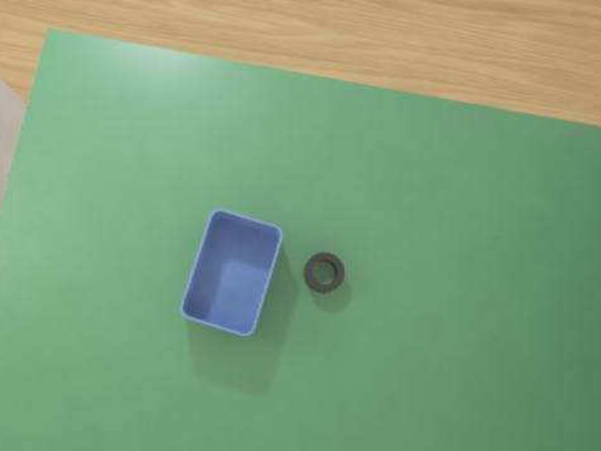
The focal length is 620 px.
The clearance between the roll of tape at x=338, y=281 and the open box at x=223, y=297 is 40 mm.
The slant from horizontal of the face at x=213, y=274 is 0 degrees.
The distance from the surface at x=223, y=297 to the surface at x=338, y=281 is 151 mm.
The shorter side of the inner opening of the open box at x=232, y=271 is 90 mm.
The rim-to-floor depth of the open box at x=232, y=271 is 47 mm.
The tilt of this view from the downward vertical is 11 degrees.
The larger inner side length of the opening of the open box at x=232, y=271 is 137 mm.
